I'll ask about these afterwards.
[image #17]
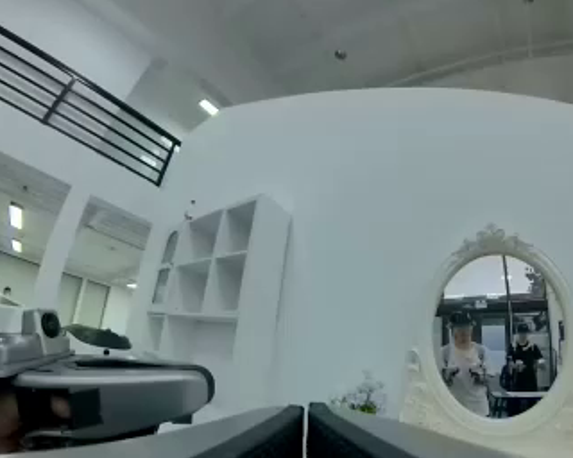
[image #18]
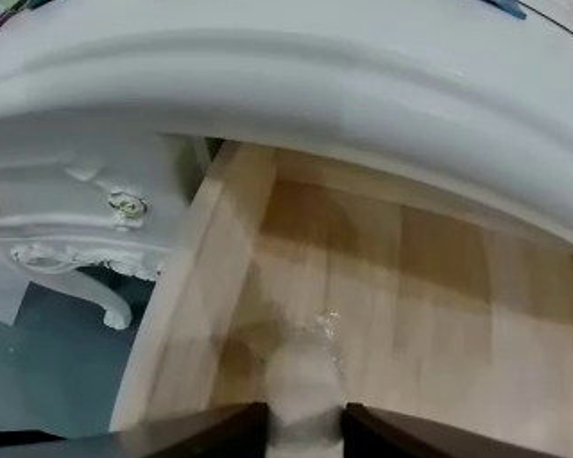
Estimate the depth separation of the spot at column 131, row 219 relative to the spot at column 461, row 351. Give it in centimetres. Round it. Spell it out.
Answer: three centimetres
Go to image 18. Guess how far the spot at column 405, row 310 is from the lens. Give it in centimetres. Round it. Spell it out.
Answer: fifteen centimetres
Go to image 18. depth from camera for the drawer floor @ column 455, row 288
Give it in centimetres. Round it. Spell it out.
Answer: sixteen centimetres
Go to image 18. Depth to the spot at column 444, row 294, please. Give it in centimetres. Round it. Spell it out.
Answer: sixteen centimetres
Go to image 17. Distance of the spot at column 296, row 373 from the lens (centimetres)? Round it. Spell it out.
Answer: one hundred seven centimetres
